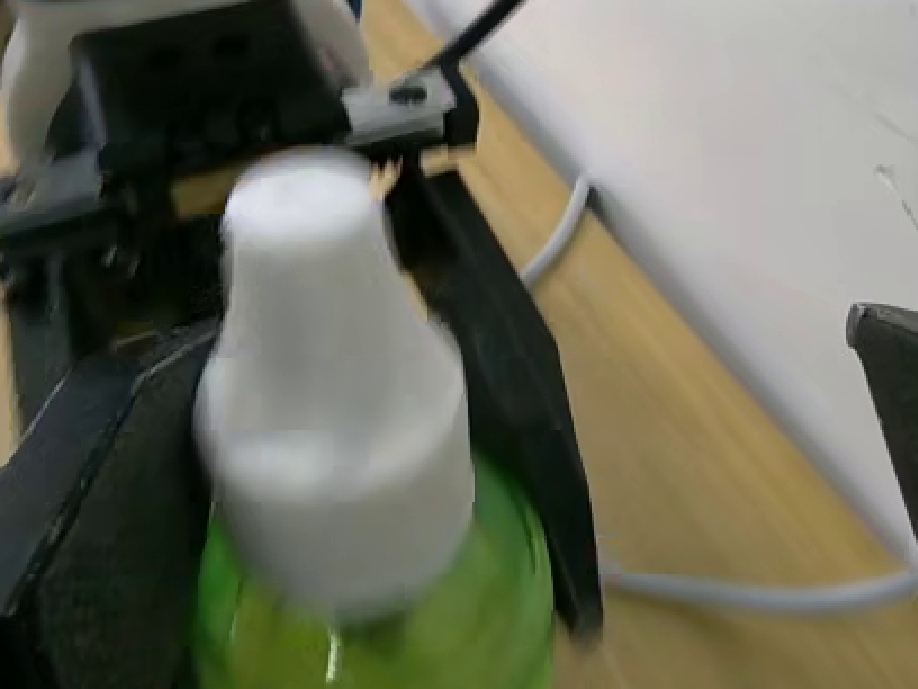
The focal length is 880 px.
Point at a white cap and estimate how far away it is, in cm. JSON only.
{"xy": [334, 390], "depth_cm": 7.9}
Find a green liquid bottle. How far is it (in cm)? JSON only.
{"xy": [374, 638], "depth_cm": 9.1}
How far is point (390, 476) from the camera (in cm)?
8.1
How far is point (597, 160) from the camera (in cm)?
44.5
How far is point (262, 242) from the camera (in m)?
0.074
